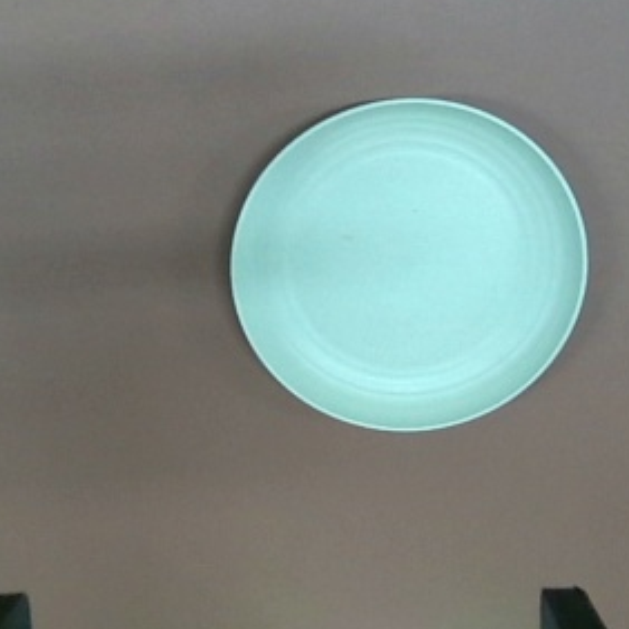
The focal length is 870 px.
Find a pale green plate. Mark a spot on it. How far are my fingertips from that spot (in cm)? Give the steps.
Where the fingertips would meet: pixel (287, 605), depth ~ 16.4 cm
Pale green plate: pixel (411, 248), depth ~ 56.2 cm
Ahead = object depth - fingertip depth = 56.2 - 16.4 = 39.8 cm
Right of the fingertips ~ 5.4 cm
Down from the fingertips ~ -8.7 cm
Distance = sqrt(ahead**2 + right**2 + down**2) = sqrt(39.8**2 + 5.4**2 + (-8.7)**2) = 41.1 cm
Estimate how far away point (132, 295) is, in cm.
58.5
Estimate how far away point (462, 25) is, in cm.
51.4
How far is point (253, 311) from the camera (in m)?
0.567
